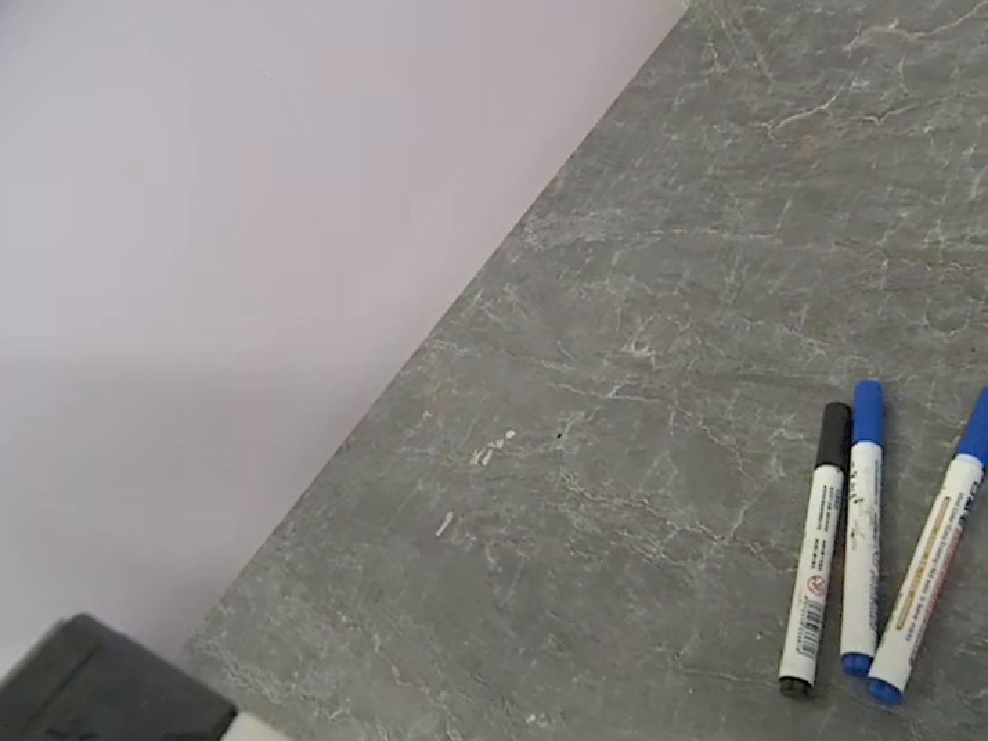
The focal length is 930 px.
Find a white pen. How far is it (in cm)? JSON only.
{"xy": [861, 623], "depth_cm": 39.0}
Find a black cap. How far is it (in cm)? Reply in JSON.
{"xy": [833, 416], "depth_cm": 45.4}
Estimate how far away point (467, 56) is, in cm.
71.3
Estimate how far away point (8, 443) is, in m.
0.638
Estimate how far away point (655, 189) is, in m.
0.655
